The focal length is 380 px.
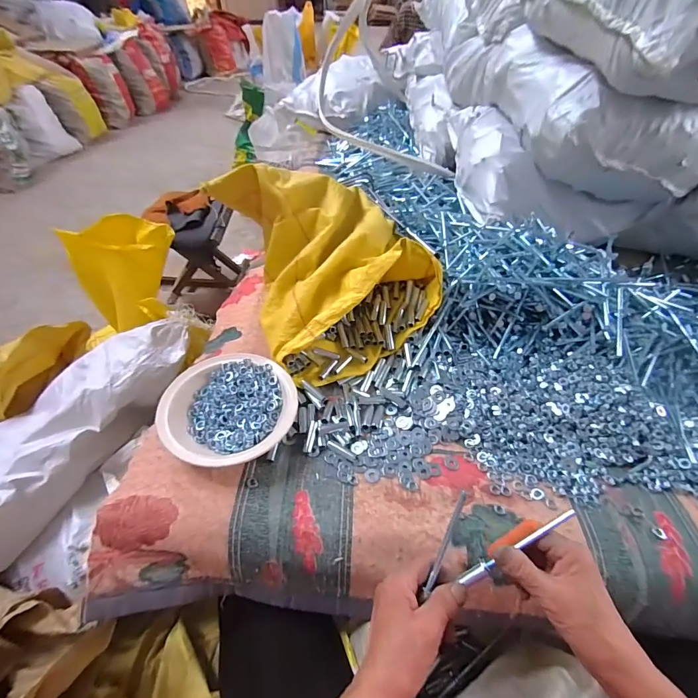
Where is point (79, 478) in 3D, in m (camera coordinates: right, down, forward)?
(-0.517, 0.249, 0.737)

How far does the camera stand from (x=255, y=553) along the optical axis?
0.430m

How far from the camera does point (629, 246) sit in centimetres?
82.9

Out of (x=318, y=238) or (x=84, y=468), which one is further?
(x=84, y=468)

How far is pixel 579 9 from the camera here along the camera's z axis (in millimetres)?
517

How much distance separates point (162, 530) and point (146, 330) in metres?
0.519

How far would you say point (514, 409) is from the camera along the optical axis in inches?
21.47

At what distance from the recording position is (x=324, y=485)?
0.479 metres

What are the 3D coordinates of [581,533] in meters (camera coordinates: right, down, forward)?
(0.268, 0.212, 0.442)

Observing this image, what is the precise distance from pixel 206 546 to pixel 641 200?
878mm

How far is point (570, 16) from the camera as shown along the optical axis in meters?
0.535

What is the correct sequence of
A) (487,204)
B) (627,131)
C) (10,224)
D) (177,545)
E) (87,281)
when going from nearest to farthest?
(177,545) → (627,131) → (487,204) → (87,281) → (10,224)

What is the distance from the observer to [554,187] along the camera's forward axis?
2.324 ft

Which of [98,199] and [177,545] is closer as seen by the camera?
[177,545]

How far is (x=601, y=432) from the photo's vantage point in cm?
52.3

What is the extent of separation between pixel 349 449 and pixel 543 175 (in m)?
0.599

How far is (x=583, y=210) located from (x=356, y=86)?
87.2 cm

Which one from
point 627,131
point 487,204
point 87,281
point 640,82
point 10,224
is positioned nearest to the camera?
point 640,82

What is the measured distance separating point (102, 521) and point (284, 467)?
0.209 meters

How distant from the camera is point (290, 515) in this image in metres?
0.445

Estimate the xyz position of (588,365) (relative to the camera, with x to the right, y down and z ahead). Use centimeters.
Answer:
(36.2, 2.5, 58.0)

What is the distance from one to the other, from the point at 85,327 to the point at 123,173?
1.216m

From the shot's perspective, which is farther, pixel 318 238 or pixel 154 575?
pixel 318 238
